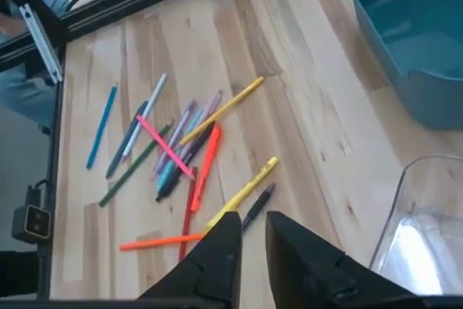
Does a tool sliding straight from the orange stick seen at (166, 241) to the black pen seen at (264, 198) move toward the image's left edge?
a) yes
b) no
b
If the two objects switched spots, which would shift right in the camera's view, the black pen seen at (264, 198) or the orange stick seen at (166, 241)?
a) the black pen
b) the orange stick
b
